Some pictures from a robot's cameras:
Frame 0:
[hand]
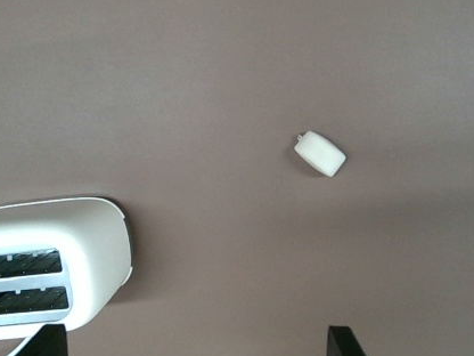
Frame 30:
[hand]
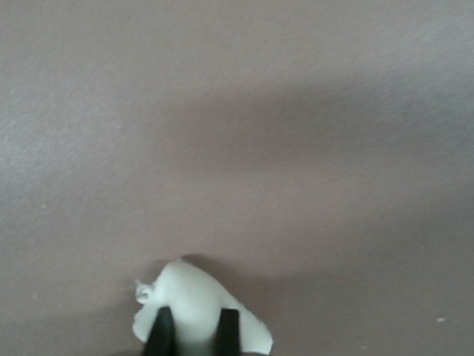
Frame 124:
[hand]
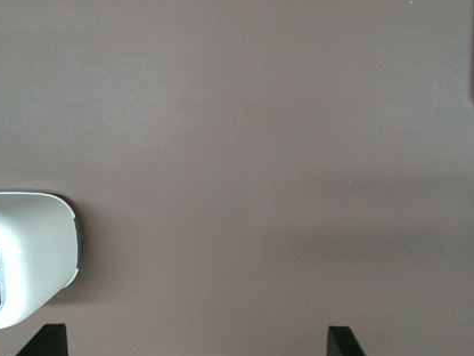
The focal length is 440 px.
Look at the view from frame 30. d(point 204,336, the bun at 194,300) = 1 cm
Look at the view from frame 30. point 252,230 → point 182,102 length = 5 cm
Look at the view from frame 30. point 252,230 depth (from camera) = 16 cm
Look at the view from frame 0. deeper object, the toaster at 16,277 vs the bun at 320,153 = the bun
